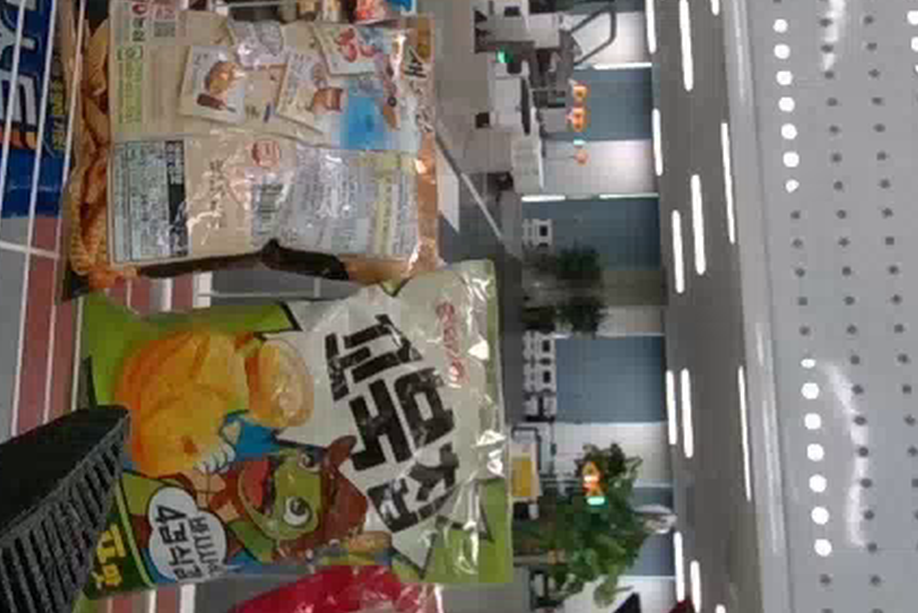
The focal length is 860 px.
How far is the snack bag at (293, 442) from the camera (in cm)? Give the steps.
Physical size ≈ 12.8 cm
Edge pixels: (288, 304), (298, 559)
Apparent size = √((298 - 288)² + (559 - 304)²) = 255 px
Depth = focal length × physical size / apparent size = 860 × 12.8 / 255 = 43.2 cm
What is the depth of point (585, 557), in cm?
648.3
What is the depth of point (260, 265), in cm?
46.9
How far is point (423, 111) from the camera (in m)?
0.502
